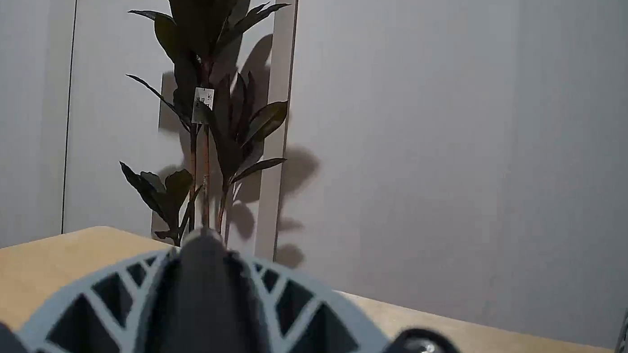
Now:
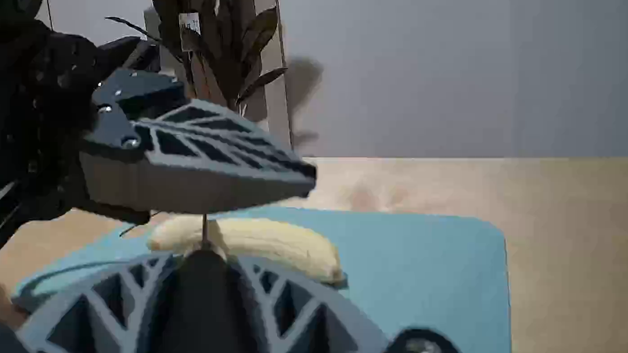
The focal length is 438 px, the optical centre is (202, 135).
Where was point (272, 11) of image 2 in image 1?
[283, 104]
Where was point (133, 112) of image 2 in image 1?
moved
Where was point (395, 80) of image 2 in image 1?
[386, 190]
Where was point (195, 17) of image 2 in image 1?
[210, 93]
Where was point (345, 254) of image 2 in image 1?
out of view
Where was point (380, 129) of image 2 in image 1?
[363, 233]
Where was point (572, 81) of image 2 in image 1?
[552, 228]
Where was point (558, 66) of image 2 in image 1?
[542, 211]
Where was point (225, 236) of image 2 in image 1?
out of view
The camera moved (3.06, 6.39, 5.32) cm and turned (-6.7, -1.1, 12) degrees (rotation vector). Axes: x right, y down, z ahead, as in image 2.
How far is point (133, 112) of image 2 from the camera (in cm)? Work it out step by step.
In image 1: it moved, so can't triangulate
Depth ≈ 17.3 cm
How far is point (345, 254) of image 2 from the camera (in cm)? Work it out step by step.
In image 1: out of view, so can't triangulate
Depth ≈ 27.5 cm
